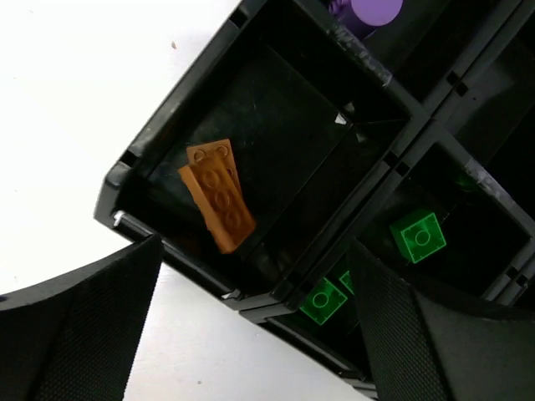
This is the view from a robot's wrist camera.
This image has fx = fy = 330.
true width of the orange-brown brick at 231,223 - 3.0 centimeters
true width of the green brick at 419,237 - 3.6 centimeters
the orange-brown brick at 231,223 estimated length - 6.3 centimeters
